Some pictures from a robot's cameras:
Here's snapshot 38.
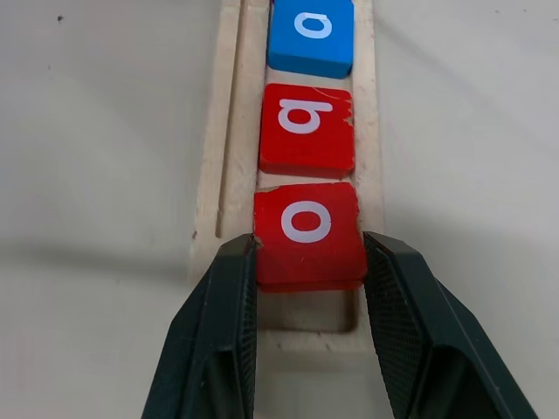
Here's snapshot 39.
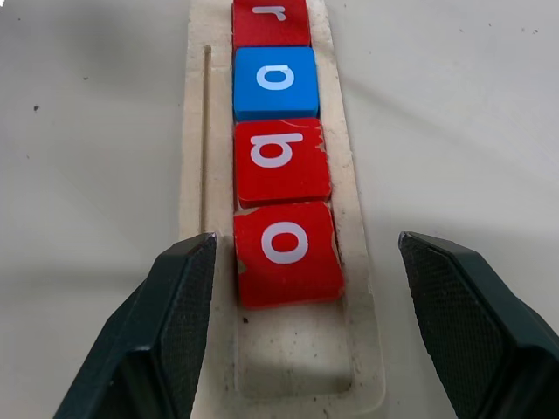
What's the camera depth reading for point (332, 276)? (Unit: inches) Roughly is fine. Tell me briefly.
4 in.
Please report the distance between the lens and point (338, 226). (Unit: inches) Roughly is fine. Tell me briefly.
Point (338, 226) sits about 5 in away.
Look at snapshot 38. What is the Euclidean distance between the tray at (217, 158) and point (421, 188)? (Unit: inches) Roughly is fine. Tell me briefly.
About 3 in apart.
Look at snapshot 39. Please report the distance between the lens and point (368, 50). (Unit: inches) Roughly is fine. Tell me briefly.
Estimated at 6 in.
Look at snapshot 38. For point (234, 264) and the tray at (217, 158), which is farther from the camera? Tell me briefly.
the tray at (217, 158)
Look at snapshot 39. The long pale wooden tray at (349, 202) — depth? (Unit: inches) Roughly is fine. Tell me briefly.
5 in from the camera.
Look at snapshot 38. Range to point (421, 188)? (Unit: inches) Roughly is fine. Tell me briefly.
Around 5 in.
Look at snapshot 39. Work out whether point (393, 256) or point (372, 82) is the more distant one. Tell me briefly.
Point (372, 82) is farther.
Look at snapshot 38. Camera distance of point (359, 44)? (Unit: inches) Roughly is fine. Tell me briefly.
That's 5 in.
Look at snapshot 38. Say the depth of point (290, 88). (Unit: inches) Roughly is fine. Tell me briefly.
5 in or so.
